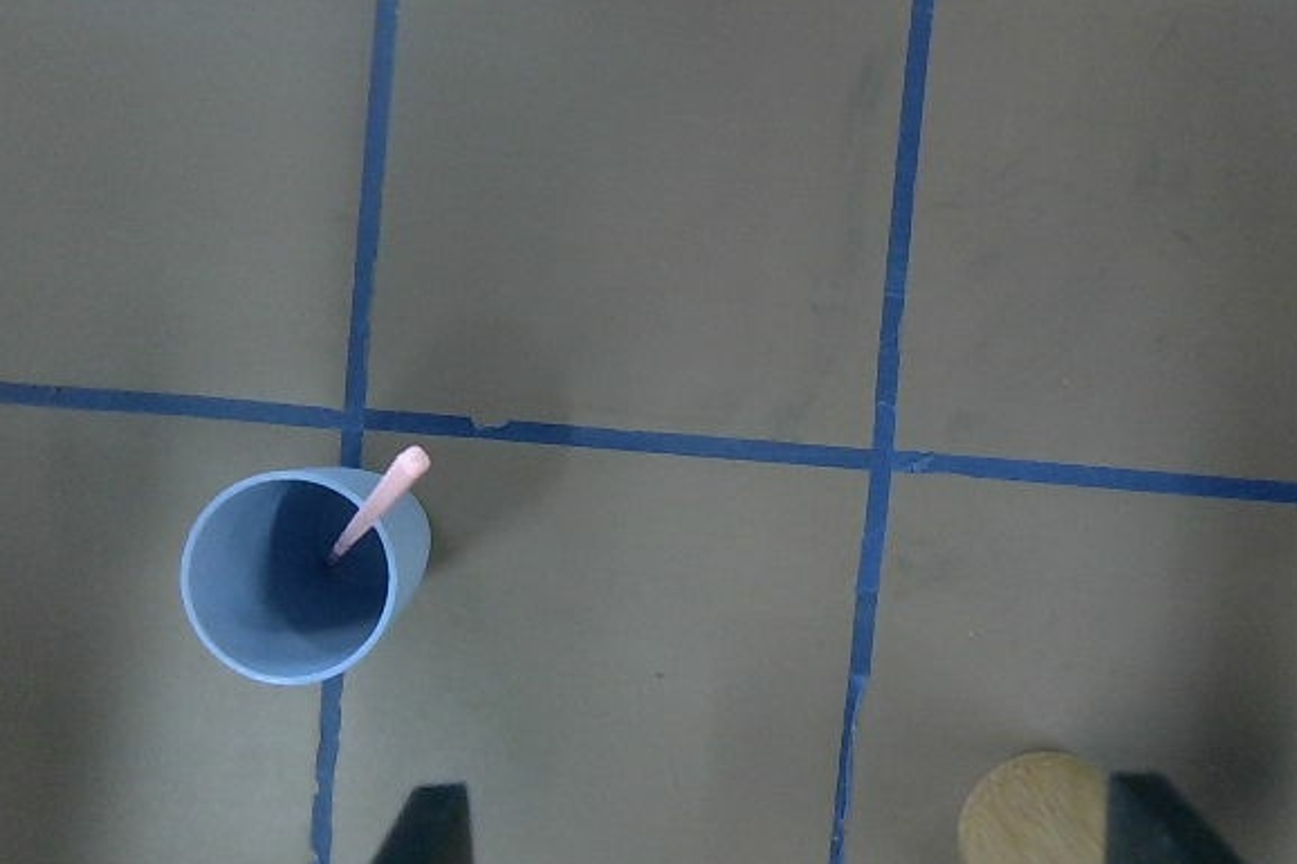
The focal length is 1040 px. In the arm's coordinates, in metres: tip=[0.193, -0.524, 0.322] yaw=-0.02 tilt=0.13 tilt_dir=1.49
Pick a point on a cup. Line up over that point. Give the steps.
Cup: pixel (288, 620)
Where the gripper would land: (729, 559)
Gap right in the image ≈ -0.184 m
Gap up in the image ≈ -0.015 m
Image right, in the arm's axes = (cos(yaw), sin(yaw)) = (cos(-0.02), sin(-0.02)) = (1.000, -0.020)
Image up, in the arm's axes = (-sin(yaw), cos(yaw)) = (0.020, 1.000)
Move = gap right * image right + gap up * image up = -0.184 * (1.000, -0.020) + (-0.015) * (0.020, 1.000) = (-0.184, -0.011) m
Goal = tip + move = (0.193, -0.524) + (-0.184, -0.011) = (0.009, -0.535) m
Distance to move = sqrt((-0.184)^2 + (-0.011)^2) = 0.184 m
Already lined up (within 0.02 m)? 0.184 >= 0.02, so no
